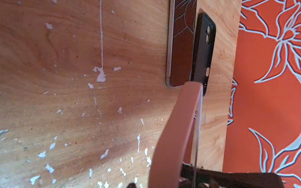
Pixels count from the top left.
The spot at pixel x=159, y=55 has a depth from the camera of 25.5 centimetres.
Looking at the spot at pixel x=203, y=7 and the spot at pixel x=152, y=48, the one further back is the spot at pixel x=203, y=7.
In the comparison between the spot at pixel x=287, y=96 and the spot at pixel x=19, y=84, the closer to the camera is the spot at pixel x=19, y=84.
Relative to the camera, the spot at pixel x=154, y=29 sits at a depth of 23.8 centimetres.
